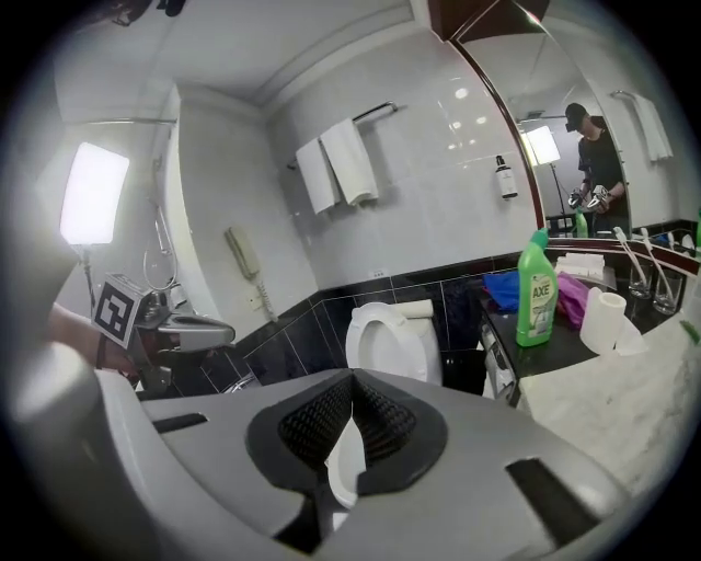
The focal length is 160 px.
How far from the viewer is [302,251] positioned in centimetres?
95.9

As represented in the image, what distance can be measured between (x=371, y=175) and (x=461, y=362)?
1.054 meters

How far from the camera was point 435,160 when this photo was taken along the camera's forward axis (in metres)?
0.558

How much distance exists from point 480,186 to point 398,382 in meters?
0.791

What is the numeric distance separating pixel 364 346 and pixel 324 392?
0.661m

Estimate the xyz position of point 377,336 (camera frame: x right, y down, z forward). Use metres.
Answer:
(0.101, 0.239, 0.687)

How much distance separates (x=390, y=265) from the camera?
0.789 metres

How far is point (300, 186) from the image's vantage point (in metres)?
0.844

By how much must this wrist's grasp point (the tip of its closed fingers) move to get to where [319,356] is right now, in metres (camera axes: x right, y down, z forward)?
(-0.195, 0.387, 0.800)

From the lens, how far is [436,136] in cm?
51.8

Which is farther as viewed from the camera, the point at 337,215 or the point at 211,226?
the point at 337,215

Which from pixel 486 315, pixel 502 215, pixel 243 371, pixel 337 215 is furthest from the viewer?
pixel 337 215

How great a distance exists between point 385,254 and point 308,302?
502 mm

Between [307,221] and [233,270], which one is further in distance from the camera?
[307,221]

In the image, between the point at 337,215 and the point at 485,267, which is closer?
the point at 485,267

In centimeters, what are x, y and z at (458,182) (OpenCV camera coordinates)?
(42.8, -40.7, 55.2)

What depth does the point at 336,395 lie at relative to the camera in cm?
8.4

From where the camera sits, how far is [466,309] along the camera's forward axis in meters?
0.695

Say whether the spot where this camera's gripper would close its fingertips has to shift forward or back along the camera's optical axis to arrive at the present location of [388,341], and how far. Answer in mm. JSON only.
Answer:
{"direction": "forward", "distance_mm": 556}

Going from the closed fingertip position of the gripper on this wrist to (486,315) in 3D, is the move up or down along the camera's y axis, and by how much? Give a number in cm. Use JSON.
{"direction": "down", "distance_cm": 5.1}

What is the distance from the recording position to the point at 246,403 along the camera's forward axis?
0.051 m

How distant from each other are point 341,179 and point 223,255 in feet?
1.921

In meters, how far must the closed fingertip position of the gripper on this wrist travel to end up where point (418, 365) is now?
0.589

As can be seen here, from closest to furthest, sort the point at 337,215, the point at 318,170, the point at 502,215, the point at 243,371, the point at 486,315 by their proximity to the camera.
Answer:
1. the point at 486,315
2. the point at 502,215
3. the point at 243,371
4. the point at 318,170
5. the point at 337,215

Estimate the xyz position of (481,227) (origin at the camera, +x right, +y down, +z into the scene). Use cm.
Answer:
(53.0, -22.5, 57.0)

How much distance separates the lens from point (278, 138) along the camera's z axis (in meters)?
0.795

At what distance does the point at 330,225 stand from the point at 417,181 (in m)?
0.478
